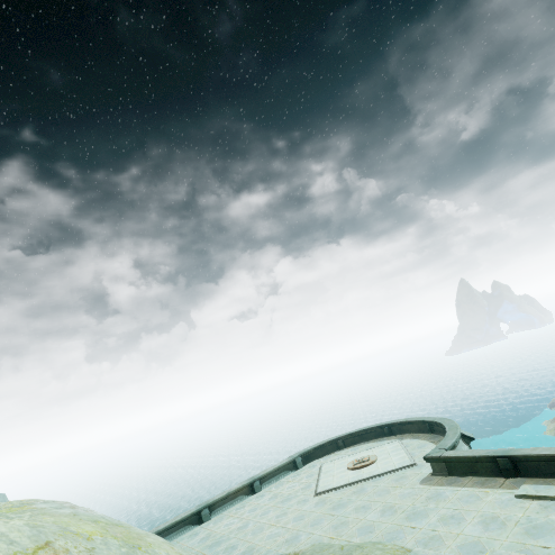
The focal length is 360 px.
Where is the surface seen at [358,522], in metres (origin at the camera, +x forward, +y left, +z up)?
(15.18, -3.41, -10.17)

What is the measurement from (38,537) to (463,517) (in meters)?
14.5

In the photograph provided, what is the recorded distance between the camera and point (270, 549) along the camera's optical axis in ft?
51.0

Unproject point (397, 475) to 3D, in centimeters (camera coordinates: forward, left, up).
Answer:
(1880, -622, -1025)

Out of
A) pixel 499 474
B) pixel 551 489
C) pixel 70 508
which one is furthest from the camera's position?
pixel 70 508

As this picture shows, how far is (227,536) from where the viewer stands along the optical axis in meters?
18.6

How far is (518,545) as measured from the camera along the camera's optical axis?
34.5 feet

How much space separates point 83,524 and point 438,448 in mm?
16359

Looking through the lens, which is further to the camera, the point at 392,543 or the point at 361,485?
the point at 361,485

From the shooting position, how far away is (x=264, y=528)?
17.9 metres

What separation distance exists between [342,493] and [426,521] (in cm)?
627

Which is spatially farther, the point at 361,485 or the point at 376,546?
the point at 361,485

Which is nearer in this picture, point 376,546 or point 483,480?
point 376,546

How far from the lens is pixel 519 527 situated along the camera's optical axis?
37.0ft

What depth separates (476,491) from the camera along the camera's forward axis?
1438 cm

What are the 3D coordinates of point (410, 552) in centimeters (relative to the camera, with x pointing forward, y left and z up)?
(1172, -428, -879)

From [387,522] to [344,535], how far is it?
176 centimetres

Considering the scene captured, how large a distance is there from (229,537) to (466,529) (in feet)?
37.8

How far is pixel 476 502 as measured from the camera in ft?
44.5

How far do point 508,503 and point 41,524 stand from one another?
55.3 ft

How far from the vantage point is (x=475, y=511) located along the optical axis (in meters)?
13.0

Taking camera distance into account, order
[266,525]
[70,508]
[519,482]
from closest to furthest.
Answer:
[519,482]
[70,508]
[266,525]

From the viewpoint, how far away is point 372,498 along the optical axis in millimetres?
17121
